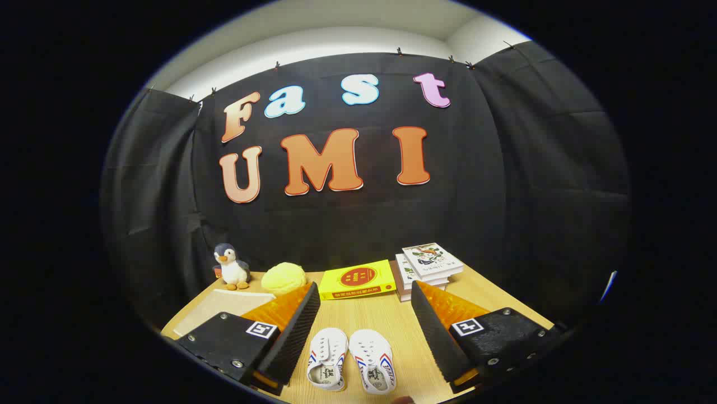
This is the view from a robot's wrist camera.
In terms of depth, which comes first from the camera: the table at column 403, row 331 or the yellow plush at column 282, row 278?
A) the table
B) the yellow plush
A)
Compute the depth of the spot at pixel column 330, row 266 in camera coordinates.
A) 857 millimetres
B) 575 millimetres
A)
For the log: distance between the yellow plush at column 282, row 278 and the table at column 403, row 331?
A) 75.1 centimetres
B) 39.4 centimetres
B)
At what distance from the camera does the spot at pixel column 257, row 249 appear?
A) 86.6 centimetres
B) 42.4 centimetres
A)
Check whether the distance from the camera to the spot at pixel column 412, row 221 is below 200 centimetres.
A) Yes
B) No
A)
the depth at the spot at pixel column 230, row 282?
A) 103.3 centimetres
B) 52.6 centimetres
B)
